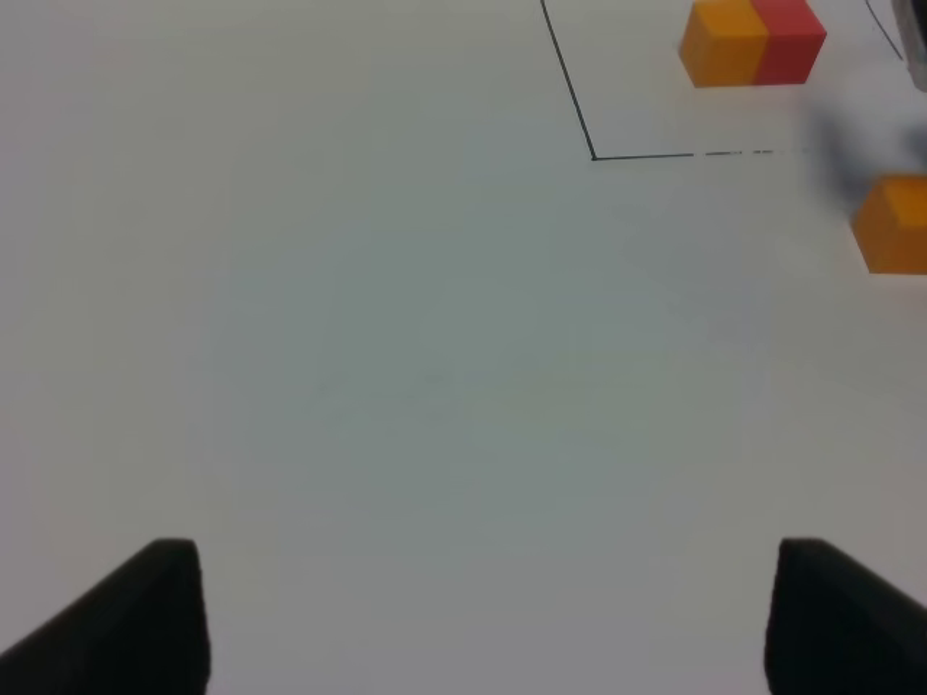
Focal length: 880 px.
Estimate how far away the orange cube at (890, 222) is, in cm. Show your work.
Physical span ≈ 5.1 cm
Endpoints: (890, 177), (890, 272)
Span in pixels = 272 - 177 = 95 px
Depth = focal length * physical span / span in pixels = 880 * 5.1 / 95 = 47.2 cm
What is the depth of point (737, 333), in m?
0.438
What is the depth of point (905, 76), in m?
0.599
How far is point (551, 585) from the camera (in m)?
0.343
